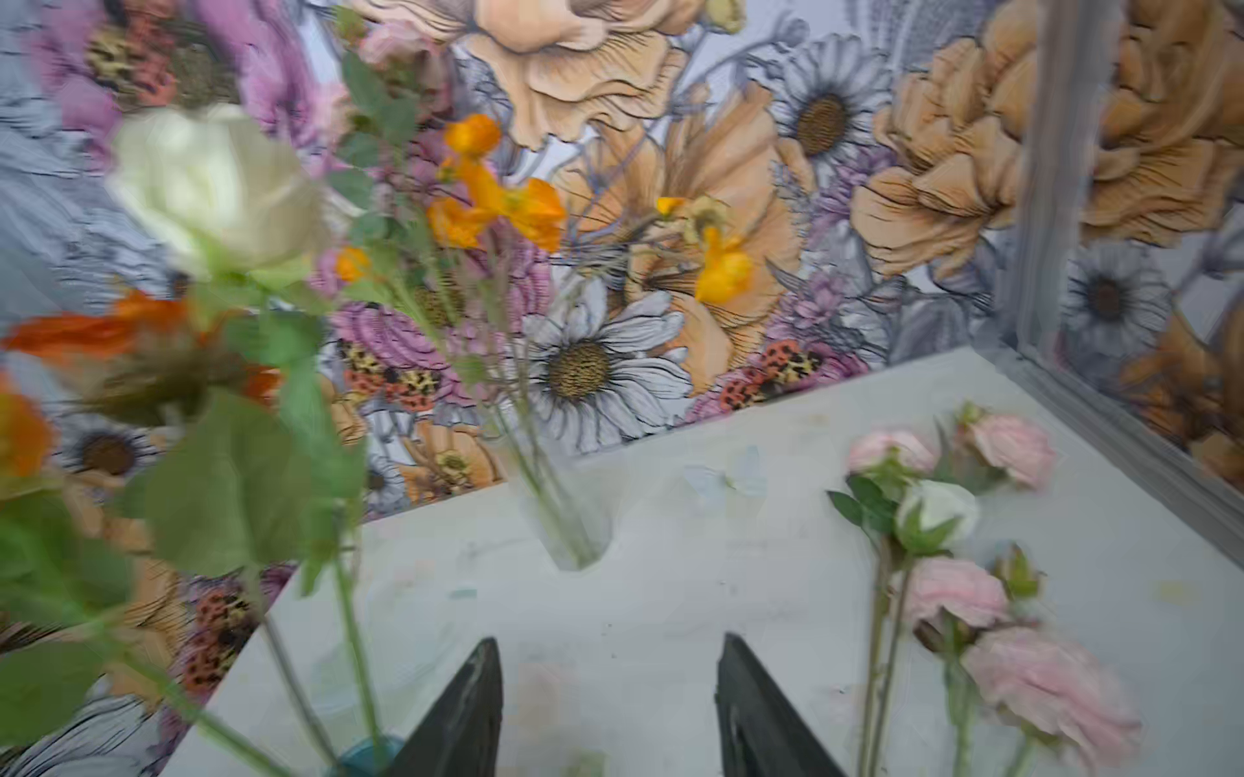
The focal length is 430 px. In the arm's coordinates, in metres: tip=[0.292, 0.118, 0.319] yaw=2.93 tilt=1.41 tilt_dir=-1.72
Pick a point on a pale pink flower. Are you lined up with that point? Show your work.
Pale pink flower: at (1034, 673)
Spot straight below the gripper: below the image
Error right in the image ≈ 0.174 m
Error up in the image ≈ 0.079 m
Image right, in the arm's axes = (cos(yaw), sin(yaw)) = (cos(2.93), sin(2.93)) = (-0.978, 0.210)
Image up, in the arm's axes = (-sin(yaw), cos(yaw)) = (-0.210, -0.978)
Move = error right × image right + error up × image up = 0.174 × (-0.978, 0.210) + 0.079 × (-0.210, -0.978) = (-0.187, -0.041) m
New position = tip + move = (0.292, 0.118) + (-0.187, -0.041) = (0.105, 0.077) m
Length of the move = √((-0.187)² + (-0.041)²) = 0.191 m
Lined up (within 0.02 m)? 0.191 ≥ 0.02, so no
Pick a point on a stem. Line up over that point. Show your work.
Stem: at (878, 737)
Spot straight below the gripper: below the image
Error right in the image ≈ 0.081 m
Error up in the image ≈ 0.075 m
Image right, in the arm's axes = (cos(yaw), sin(yaw)) = (cos(2.93), sin(2.93)) = (-0.978, 0.210)
Image up, in the arm's axes = (-sin(yaw), cos(yaw)) = (-0.210, -0.978)
Move = error right × image right + error up × image up = 0.081 × (-0.978, 0.210) + 0.075 × (-0.210, -0.978) = (-0.095, -0.056) m
New position = tip + move = (0.292, 0.118) + (-0.095, -0.056) = (0.197, 0.062) m
Length of the move = √((-0.095)² + (-0.056)²) = 0.110 m
Already lined up (within 0.02 m)? 0.110 ≥ 0.02, so no
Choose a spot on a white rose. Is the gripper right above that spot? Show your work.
White rose: at (218, 187)
Spot straight below the gripper: below the image
Error right in the image ≈ -0.125 m
Error up in the image ≈ 0.140 m
Image right, in the arm's axes = (cos(yaw), sin(yaw)) = (cos(2.93), sin(2.93)) = (-0.978, 0.210)
Image up, in the arm's axes = (-sin(yaw), cos(yaw)) = (-0.210, -0.978)
Move = error right × image right + error up × image up = -0.125 × (-0.978, 0.210) + 0.140 × (-0.210, -0.978) = (0.093, -0.163) m
New position = tip + move = (0.292, 0.118) + (0.093, -0.163) = (0.385, -0.045) m
Length of the move = √(0.093² + (-0.163)²) = 0.188 m
Lined up (within 0.02 m)? 0.188 ≥ 0.02, so no
